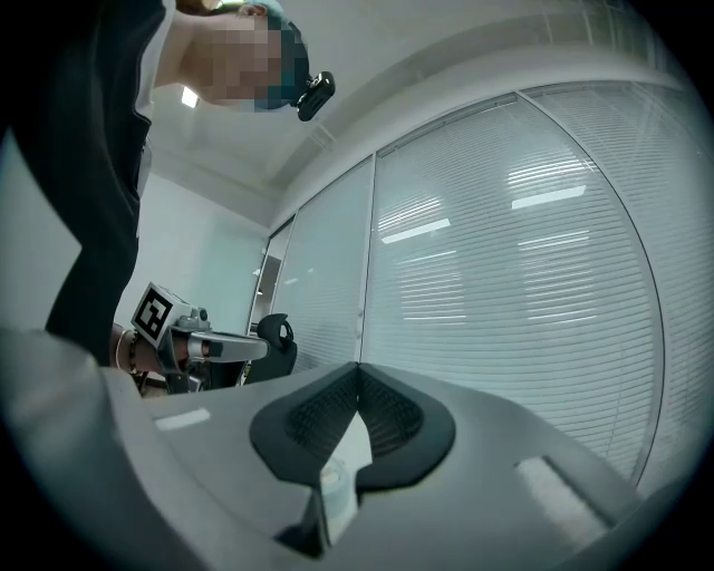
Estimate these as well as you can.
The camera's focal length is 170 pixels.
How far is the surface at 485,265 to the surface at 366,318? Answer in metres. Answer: ~0.505 m
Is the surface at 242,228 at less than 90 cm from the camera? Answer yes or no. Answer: no
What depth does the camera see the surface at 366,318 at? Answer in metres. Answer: ~0.730 m
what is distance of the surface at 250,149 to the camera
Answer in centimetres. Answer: ~191.7 cm
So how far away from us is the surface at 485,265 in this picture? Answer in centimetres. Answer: ~47.4 cm
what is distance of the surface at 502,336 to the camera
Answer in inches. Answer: ~15.3 in
